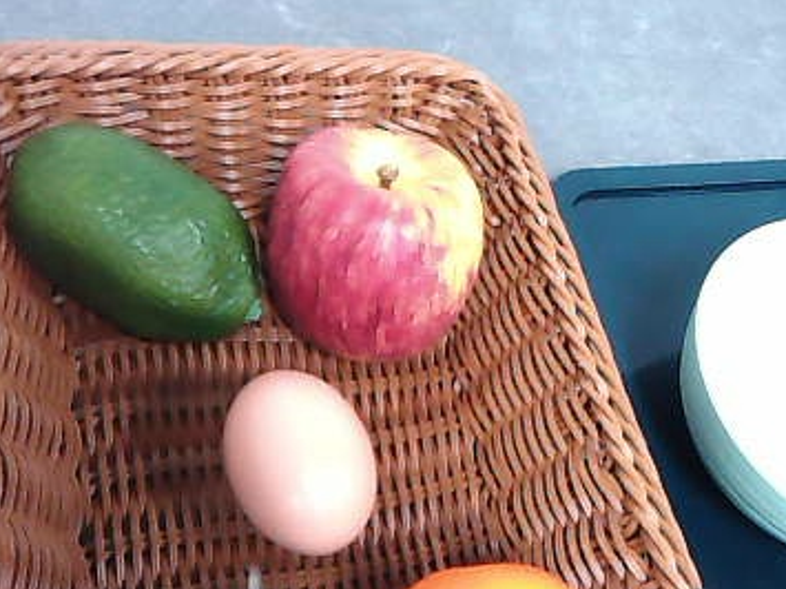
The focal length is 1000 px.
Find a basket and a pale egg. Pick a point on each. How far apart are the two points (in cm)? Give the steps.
Basket: pixel (89, 539), depth ≈ 30.5 cm
Pale egg: pixel (302, 468), depth ≈ 29.2 cm
Offset in the image plane ≈ 7.0 cm
Depth offset = 30.5 - 29.2 = 1.3 cm
Straight-line distance = √(offset in the image plane² + depth offset²) = √(7.0² + 1.3²) = 7.1 cm
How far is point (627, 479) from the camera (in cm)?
30.6
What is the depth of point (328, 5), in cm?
46.2
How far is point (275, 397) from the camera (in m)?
0.30
